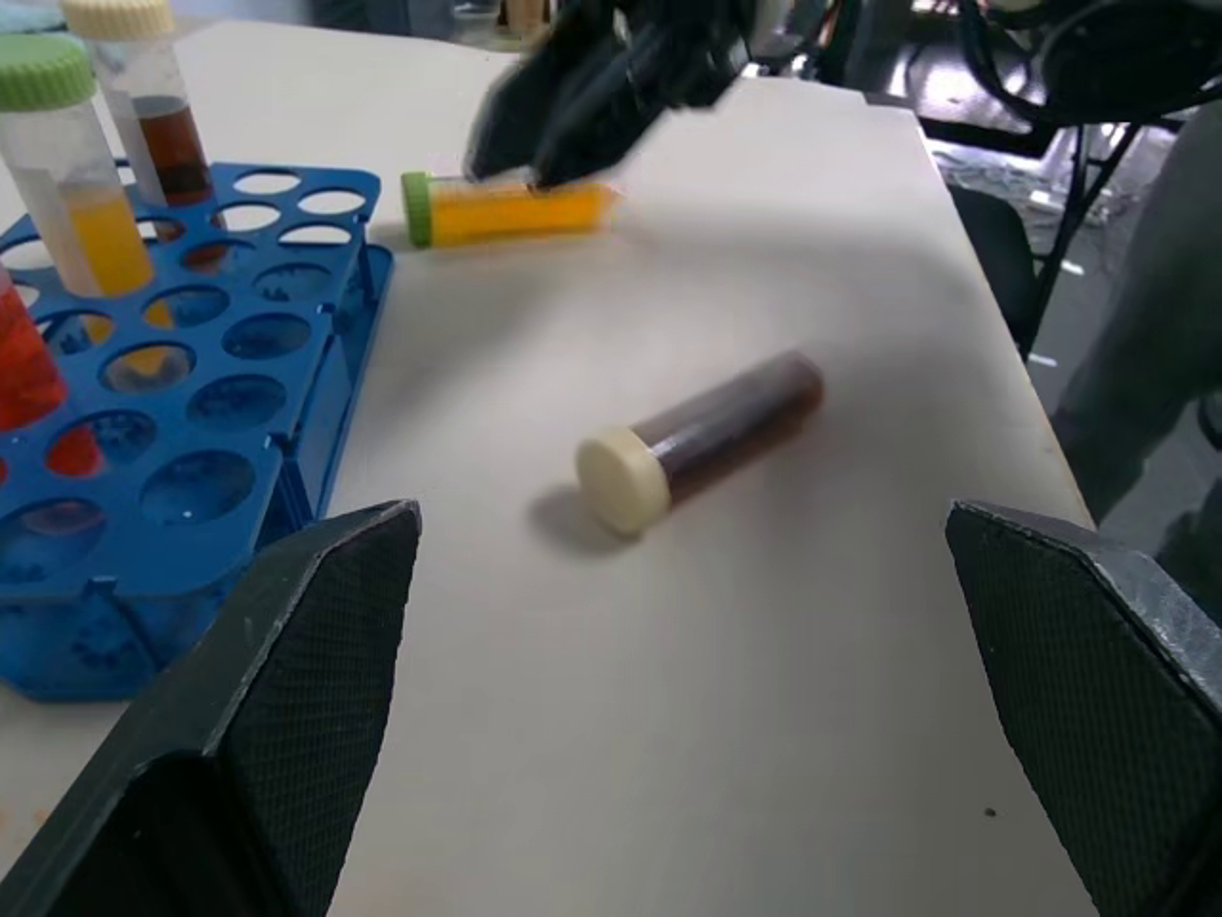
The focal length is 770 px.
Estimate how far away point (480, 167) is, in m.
0.261
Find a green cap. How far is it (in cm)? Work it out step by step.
Location: (417, 209)
Edge pixels: (416, 172), (416, 245)
Size in the image = 245 - 172 = 73 px
Actual size ≈ 3.5 cm
Distance from the camera = focal length * actual size / size in the image = 770 * 3.5 / 73 = 36.9 cm
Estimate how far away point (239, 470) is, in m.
0.207
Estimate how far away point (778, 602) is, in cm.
22.9
